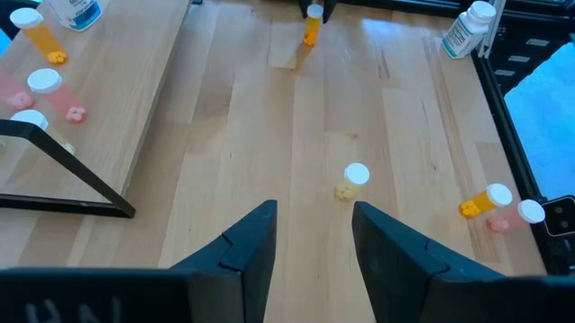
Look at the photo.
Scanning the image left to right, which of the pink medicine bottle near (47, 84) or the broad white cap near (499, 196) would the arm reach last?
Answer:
the broad white cap
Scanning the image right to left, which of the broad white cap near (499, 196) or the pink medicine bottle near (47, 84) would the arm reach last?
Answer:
the pink medicine bottle
